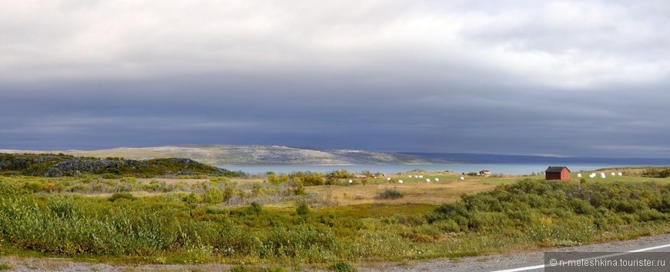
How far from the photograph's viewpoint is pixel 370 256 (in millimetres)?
12602

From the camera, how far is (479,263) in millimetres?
11375

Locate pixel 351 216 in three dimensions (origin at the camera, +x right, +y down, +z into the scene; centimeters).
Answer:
(99, 478, 3475)

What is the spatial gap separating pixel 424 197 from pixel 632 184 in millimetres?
15672

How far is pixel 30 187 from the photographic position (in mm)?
47062

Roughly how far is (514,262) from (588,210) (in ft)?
63.0

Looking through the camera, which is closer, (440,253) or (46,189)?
(440,253)

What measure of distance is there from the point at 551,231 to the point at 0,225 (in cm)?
1529

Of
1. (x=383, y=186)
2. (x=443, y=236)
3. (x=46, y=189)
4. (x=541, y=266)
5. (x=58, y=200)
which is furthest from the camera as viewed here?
(x=383, y=186)

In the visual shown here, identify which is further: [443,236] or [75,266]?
[443,236]

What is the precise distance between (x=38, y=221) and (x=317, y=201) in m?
31.0

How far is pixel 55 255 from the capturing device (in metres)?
13.5

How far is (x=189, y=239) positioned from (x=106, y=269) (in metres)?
5.73

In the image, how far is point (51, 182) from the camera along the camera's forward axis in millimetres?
56500

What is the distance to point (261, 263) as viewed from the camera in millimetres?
11805

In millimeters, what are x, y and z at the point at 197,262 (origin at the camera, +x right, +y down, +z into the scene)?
(-2866, 2633, 12141)

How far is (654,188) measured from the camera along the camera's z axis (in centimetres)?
3634

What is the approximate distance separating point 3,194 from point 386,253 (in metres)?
19.3

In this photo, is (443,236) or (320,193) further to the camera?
(320,193)

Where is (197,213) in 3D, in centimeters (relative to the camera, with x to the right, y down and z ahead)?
(-739, 414, 3131)

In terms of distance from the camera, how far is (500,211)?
1157 inches

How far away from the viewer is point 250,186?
58.4 m

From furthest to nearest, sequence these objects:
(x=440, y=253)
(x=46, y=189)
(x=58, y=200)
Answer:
(x=46, y=189) > (x=58, y=200) > (x=440, y=253)
